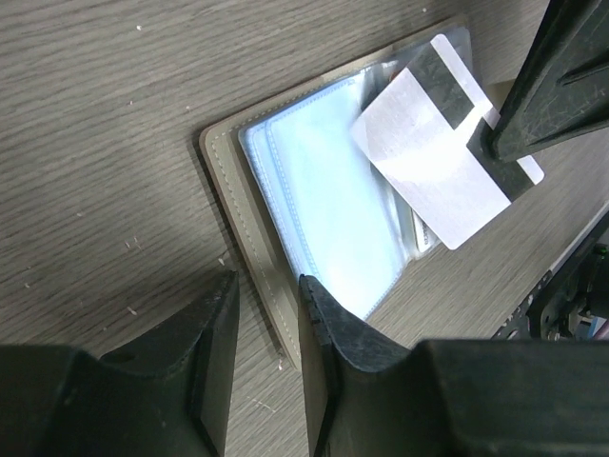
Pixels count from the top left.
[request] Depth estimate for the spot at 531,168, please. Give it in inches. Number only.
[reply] 7.6
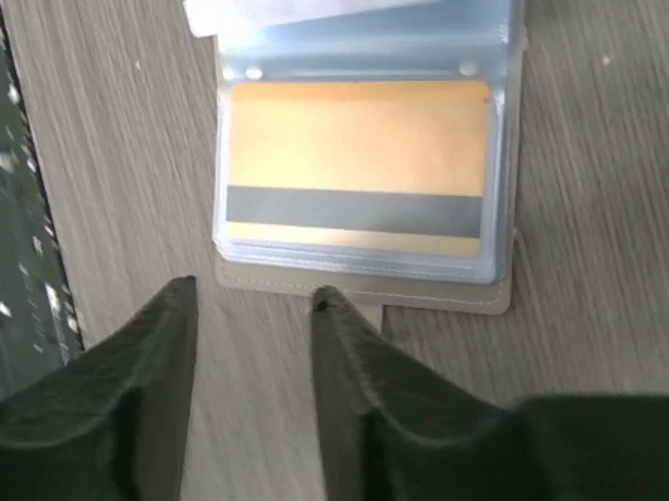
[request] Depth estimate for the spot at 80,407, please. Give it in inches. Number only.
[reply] 3.0
